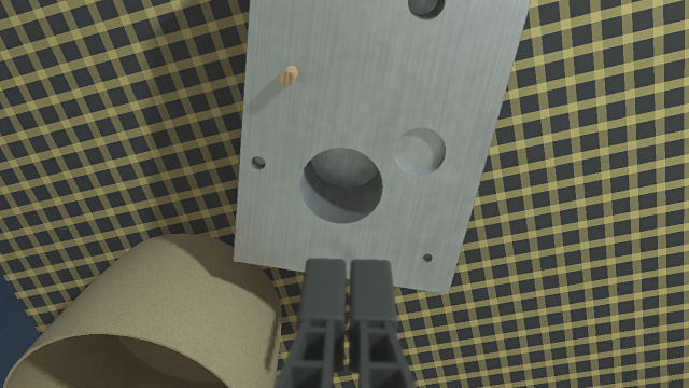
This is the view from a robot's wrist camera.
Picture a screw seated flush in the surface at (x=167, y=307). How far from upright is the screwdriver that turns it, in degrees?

89 deg

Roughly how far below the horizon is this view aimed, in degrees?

65 deg

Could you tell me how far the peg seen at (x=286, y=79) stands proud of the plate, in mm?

16 mm

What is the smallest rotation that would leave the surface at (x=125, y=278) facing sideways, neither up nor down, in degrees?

2 deg

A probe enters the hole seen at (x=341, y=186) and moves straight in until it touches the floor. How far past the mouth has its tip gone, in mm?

52 mm

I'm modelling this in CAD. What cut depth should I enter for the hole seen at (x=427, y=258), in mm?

5 mm

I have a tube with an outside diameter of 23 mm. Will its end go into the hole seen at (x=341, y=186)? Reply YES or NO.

YES

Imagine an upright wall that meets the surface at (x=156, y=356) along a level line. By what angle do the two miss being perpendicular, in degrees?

0 deg

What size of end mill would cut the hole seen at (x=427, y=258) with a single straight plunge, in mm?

6 mm

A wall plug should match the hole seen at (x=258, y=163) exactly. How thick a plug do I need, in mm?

8 mm

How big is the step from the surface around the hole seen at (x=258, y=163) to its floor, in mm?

8 mm

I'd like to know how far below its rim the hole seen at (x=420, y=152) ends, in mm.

5 mm

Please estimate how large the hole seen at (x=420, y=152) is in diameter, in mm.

28 mm

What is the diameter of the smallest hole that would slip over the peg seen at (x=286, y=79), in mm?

7 mm

